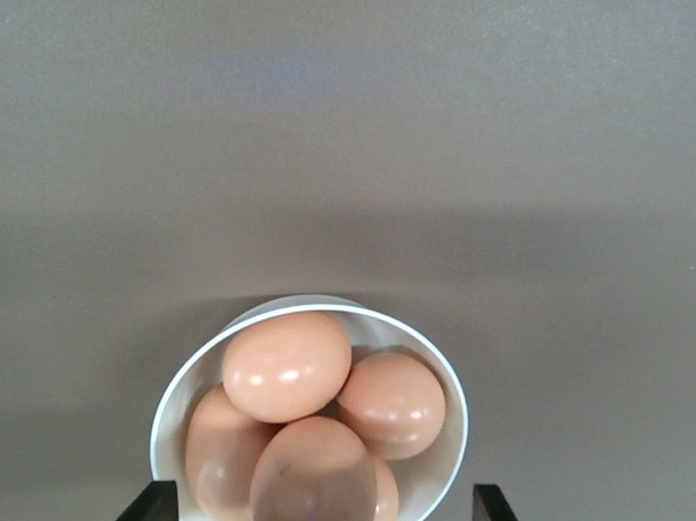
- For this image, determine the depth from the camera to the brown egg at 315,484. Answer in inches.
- About 6.2 inches.
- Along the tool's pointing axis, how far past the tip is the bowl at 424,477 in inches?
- About 1.8 inches.
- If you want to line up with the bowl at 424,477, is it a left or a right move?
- Right.
